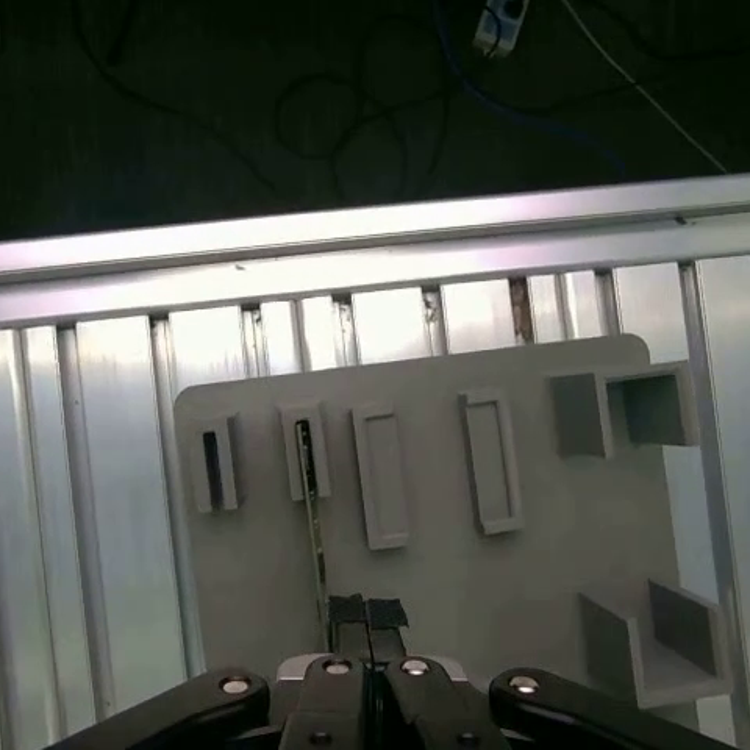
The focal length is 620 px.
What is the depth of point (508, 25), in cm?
112.1
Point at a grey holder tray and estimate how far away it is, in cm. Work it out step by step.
Location: (492, 492)
Edges: (195, 573), (669, 517)
Size in the image = √((669 − 195)² + (573 − 517)²) = 477 px
Physical size ≈ 20.6 cm
Depth = focal length × physical size ÷ size in the image = 620 × 20.6 ÷ 477 = 26.8 cm
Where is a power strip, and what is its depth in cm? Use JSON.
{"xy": [492, 24], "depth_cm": 112.1}
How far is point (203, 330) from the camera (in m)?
0.269
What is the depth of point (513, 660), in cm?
26.2
